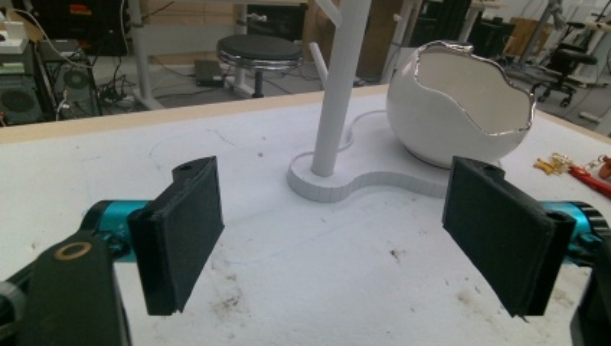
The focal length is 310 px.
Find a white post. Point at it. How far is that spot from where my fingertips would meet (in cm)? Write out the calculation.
Where the fingertips would meet: pixel (334, 190), depth ≈ 11.2 cm
White post: pixel (346, 71), depth ≈ 22.5 cm
Ahead = object depth - fingertip depth = 22.5 - 11.2 = 11.3 cm
Right of the fingertips ≈ 2.0 cm
Down from the fingertips ≈ -7.9 cm
Straight-line distance = √(ahead² + right² + down²) = √(11.3² + 2.0² + (-7.9)²) = 13.9 cm
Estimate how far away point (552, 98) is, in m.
3.068
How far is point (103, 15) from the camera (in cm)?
187.7
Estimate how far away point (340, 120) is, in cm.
24.7
